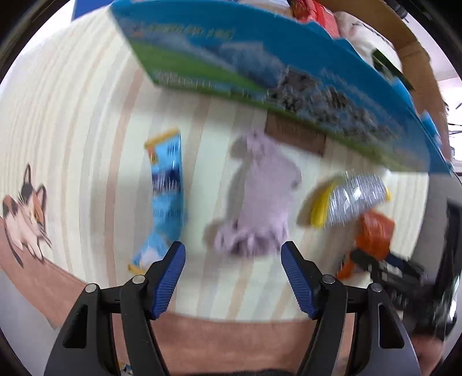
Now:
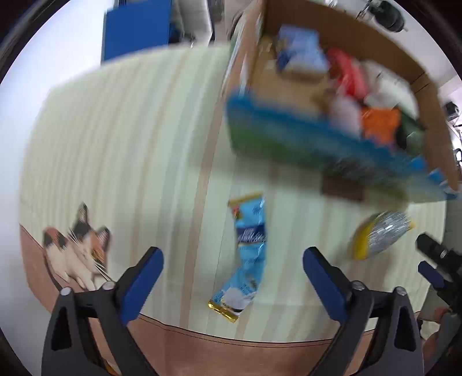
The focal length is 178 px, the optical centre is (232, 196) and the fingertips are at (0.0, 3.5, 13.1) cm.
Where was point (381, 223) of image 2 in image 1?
[348, 187]
